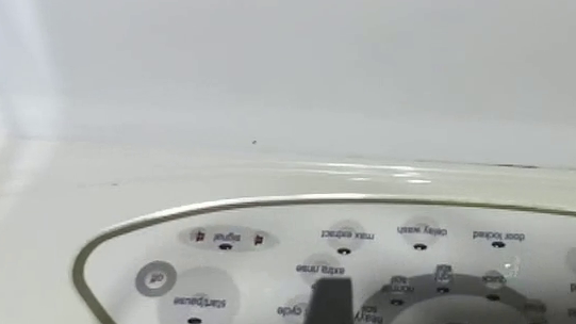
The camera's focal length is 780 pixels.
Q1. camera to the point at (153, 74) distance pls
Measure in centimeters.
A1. 40.5 centimeters

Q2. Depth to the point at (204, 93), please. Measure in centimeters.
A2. 40.4 centimeters

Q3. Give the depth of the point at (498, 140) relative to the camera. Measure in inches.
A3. 15.1 inches

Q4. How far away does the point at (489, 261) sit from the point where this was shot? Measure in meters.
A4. 0.354 meters

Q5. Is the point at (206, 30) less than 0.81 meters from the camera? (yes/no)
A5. yes

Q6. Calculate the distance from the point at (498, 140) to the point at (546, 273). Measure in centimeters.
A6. 7.4 centimeters

